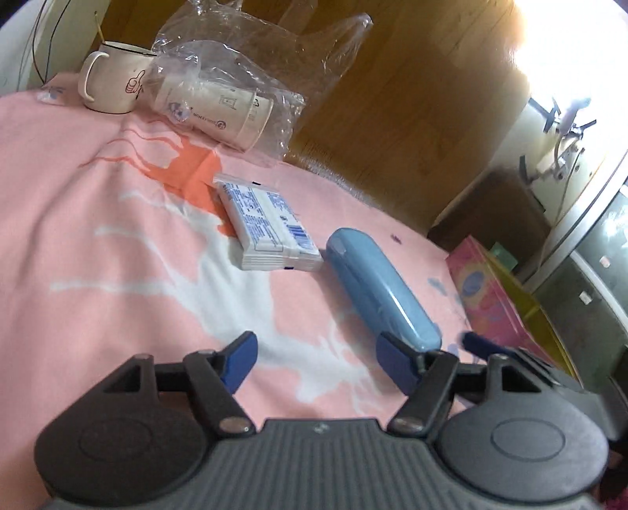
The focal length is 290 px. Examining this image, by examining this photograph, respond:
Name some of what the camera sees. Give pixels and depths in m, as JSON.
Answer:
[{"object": "light blue oblong case", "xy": [383, 290], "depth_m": 0.226}, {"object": "pink cloth", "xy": [79, 219], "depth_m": 0.130}, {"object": "white mug", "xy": [112, 78], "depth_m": 0.216}, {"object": "pink box", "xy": [495, 298], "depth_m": 0.360}]

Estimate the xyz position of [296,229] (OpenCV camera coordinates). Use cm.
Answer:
(-2.2, -3.3, 25.4)

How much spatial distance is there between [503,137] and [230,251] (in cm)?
57.0

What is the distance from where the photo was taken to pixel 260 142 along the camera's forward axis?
36.1 cm

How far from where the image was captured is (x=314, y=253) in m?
0.244

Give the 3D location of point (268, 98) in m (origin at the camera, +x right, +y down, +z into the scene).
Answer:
(-0.069, -0.222, 0.335)

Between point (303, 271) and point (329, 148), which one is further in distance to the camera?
point (329, 148)

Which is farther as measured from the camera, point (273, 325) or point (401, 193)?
point (401, 193)

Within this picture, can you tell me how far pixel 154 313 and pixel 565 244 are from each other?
94.5cm

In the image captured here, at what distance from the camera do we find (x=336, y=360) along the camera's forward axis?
18.7 cm

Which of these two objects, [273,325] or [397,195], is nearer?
[273,325]

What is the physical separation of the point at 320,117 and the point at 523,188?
1.610 ft

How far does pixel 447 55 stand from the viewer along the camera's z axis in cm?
36.0

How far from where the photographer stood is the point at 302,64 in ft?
1.187

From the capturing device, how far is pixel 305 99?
40.0 centimetres

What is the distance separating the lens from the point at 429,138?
468 mm

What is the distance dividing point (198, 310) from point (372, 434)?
123 mm

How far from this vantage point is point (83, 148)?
0.571ft
